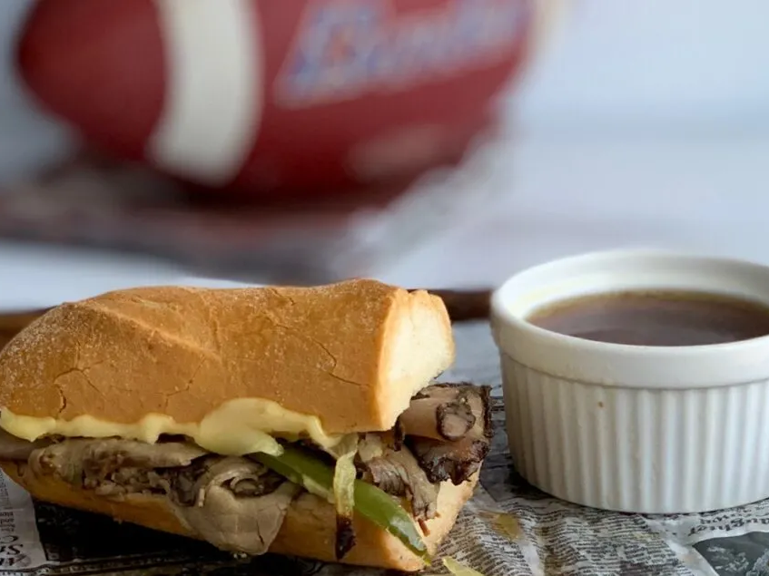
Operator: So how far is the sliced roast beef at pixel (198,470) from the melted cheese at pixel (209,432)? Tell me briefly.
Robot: Close to 1.0 centimeters.
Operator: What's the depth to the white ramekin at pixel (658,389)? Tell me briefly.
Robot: Estimated at 49.4 centimeters.
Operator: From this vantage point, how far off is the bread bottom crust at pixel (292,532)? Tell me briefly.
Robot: Estimated at 46.9 centimeters.
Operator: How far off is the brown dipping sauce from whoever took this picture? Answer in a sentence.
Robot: I'd estimate 52.7 centimeters.
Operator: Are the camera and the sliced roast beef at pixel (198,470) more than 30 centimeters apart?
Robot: yep
